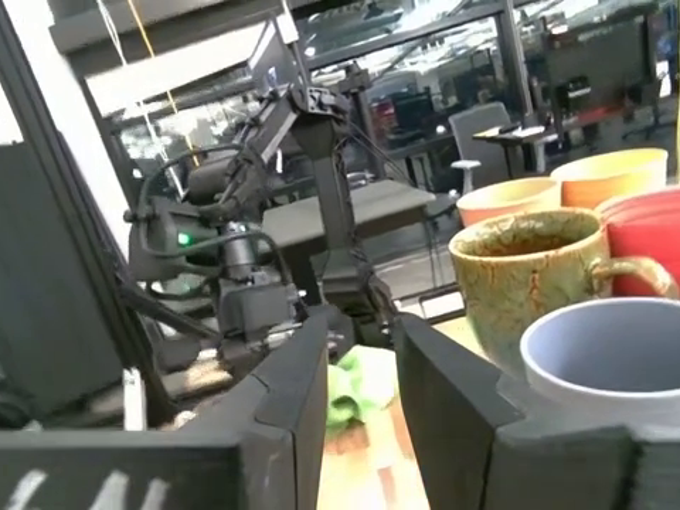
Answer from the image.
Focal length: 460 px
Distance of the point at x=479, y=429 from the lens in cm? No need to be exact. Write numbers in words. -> Six centimetres.
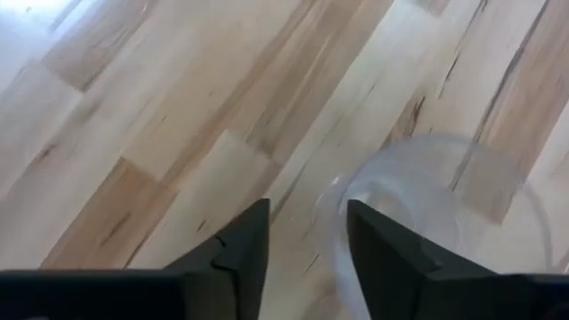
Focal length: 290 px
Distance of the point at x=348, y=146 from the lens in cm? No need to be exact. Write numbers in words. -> Eighteen centimetres.
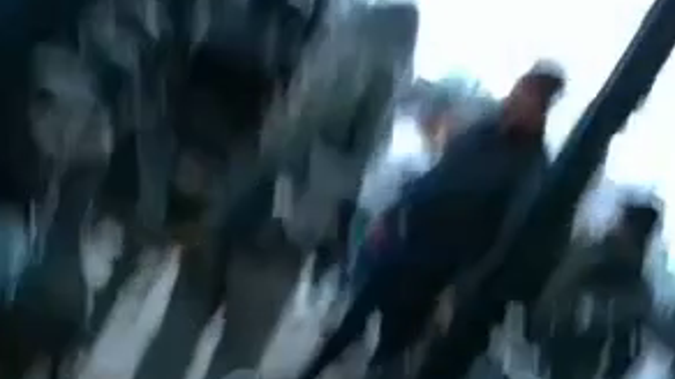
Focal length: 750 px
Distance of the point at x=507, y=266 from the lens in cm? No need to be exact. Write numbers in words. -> Sixty-nine centimetres.
